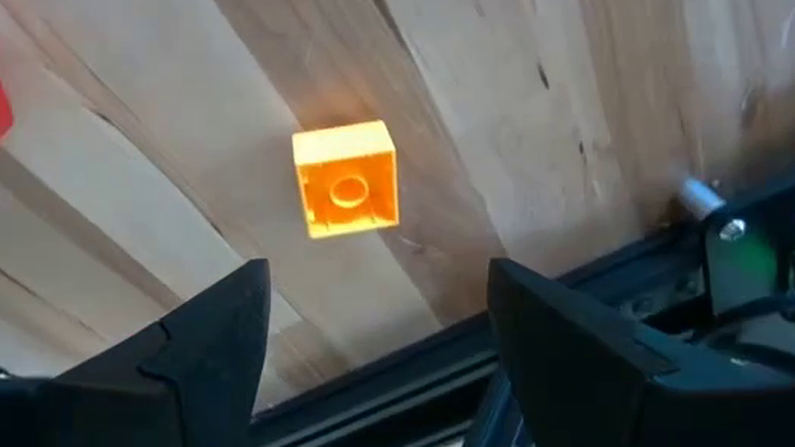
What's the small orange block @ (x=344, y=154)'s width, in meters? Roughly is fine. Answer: Something like 0.03 meters.
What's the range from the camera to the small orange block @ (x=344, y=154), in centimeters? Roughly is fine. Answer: About 16 centimeters from the camera.
